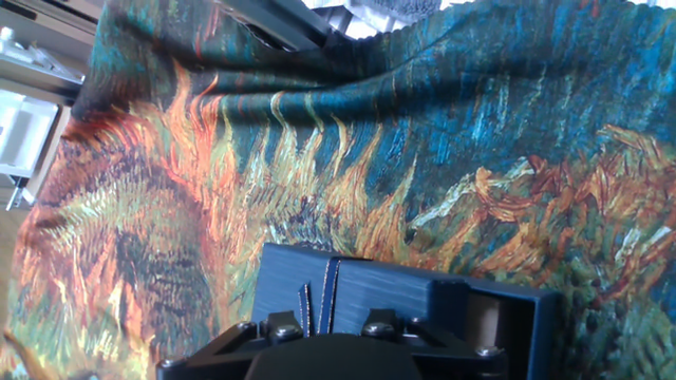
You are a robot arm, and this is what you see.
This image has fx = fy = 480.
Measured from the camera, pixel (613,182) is 29 centimetres away.
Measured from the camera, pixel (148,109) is 52 centimetres away.
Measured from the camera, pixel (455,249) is 34 centimetres away.
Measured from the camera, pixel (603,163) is 30 centimetres away.
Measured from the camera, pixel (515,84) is 32 centimetres away.
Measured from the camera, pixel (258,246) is 43 centimetres away.
